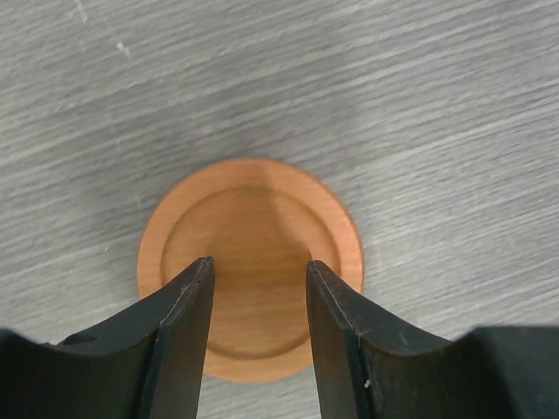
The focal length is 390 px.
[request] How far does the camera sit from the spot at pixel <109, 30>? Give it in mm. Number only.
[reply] 147
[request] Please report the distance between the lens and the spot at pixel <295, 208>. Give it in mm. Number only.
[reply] 150
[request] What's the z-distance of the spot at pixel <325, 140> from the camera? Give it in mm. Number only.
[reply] 157
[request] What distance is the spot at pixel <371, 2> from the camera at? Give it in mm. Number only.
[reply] 152
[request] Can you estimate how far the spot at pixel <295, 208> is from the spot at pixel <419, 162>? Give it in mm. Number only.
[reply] 54
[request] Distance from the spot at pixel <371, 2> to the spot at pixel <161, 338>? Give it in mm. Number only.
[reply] 142
